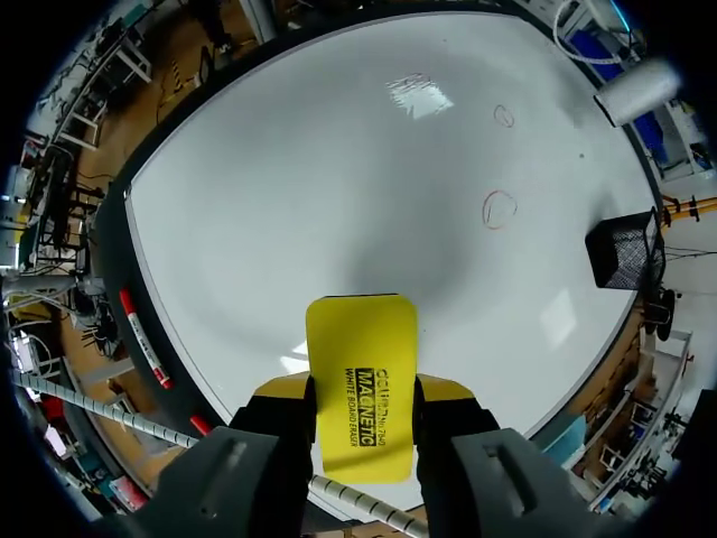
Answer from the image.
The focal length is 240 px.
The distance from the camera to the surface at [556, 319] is 191 millimetres.
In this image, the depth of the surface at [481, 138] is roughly 190 millimetres.
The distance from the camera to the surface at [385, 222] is 191 millimetres.
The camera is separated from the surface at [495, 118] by 190 millimetres.
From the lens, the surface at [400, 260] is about 191 millimetres away.
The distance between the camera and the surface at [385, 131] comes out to 191 millimetres.
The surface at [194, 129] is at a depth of 192 millimetres.
